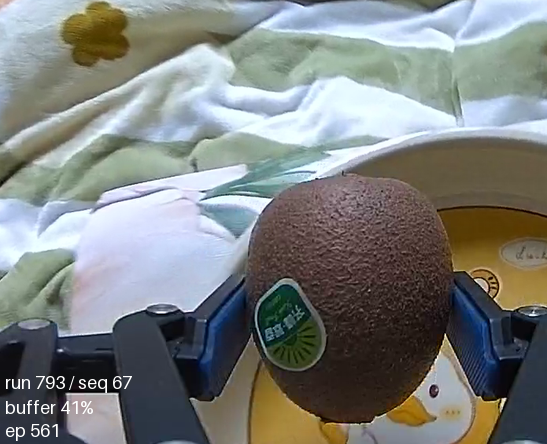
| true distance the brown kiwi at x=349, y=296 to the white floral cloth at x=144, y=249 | 132 mm. |
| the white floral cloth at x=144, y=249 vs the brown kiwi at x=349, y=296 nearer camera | The brown kiwi. |
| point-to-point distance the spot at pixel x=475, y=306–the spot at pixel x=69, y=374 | 81 mm. |
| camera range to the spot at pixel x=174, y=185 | 261 mm. |
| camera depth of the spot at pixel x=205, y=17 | 522 mm. |
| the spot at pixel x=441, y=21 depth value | 505 mm. |
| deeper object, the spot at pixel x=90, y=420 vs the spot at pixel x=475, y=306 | The spot at pixel x=90, y=420. |
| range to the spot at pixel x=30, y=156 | 500 mm. |
